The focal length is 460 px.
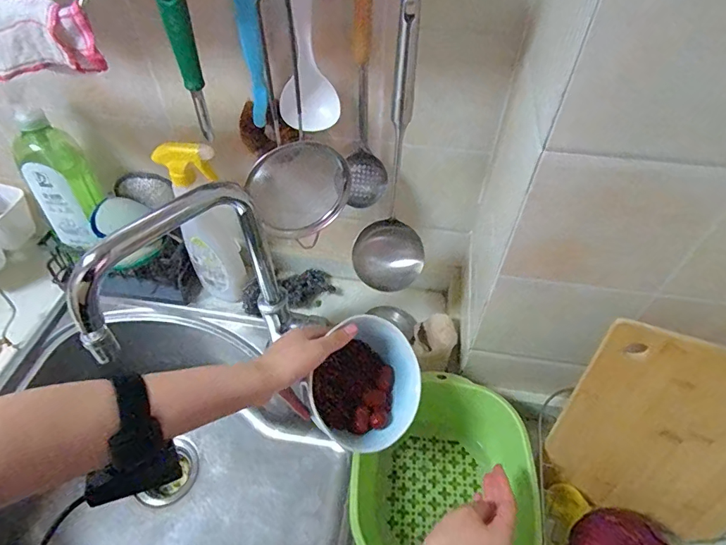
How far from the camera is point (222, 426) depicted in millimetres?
860

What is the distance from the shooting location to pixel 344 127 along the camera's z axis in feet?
1.98

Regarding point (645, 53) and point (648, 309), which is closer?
point (645, 53)

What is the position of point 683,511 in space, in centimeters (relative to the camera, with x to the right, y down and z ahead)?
(36.3, 27.0, 54.0)

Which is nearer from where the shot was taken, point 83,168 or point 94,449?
point 94,449

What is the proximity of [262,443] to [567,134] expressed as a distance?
72.6cm

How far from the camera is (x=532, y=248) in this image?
0.43 meters

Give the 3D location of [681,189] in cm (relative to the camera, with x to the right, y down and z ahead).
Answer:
(24.4, -6.4, 35.3)

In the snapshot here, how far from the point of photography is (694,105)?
0.30m

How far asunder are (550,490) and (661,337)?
10.11 inches

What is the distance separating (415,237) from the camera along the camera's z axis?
0.59 m

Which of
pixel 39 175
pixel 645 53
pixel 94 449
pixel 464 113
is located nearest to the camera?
pixel 645 53

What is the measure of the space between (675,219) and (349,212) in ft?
1.60

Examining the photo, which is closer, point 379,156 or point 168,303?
point 379,156

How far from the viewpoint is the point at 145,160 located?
27.66 inches

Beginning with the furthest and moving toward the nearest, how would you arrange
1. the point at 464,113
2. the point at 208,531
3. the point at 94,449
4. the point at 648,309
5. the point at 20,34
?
the point at 208,531 → the point at 464,113 → the point at 648,309 → the point at 20,34 → the point at 94,449

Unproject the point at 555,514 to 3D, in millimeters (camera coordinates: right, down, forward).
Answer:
(231, 289, 568)

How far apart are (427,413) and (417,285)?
0.22 meters

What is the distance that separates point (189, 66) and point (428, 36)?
251 mm

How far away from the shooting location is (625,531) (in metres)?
0.50

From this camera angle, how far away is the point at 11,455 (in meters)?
0.29

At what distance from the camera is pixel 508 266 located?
0.45 m

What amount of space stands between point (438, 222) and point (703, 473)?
1.400ft
